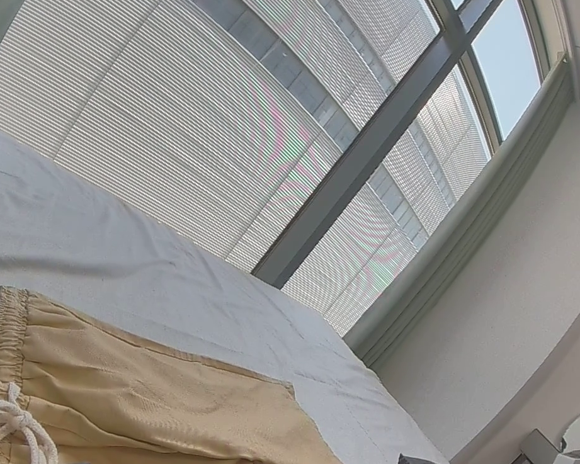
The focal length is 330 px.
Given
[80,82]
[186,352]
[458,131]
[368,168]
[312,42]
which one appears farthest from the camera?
[458,131]

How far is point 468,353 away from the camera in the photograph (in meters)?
1.78

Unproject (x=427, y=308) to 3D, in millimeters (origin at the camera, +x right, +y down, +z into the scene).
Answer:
(898, 460, 2026)

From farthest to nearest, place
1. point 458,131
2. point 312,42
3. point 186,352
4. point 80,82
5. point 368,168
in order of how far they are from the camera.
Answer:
point 458,131 > point 368,168 > point 312,42 > point 80,82 > point 186,352

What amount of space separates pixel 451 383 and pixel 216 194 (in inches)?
66.43

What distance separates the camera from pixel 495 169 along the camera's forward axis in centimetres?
191.0

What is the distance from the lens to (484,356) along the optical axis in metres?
1.72

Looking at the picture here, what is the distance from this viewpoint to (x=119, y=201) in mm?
936

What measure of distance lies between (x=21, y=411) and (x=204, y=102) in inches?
46.75

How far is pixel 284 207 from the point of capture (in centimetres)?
153.5

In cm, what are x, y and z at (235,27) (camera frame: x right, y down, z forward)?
(-17.2, -75.7, 112.1)

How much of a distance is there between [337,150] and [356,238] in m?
0.46

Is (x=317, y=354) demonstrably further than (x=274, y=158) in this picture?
No

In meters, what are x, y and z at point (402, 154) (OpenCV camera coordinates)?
(0.573, -0.402, 1.668)

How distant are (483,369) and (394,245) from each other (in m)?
0.90

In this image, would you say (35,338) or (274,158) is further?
(274,158)

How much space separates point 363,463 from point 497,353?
5.361 ft

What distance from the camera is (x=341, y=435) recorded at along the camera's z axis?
0.54 m

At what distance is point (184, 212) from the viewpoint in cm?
126.7

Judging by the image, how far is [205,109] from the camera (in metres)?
1.18

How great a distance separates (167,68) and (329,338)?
46.07 inches

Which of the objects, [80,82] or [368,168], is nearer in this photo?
[80,82]

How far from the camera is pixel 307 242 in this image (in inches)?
58.57
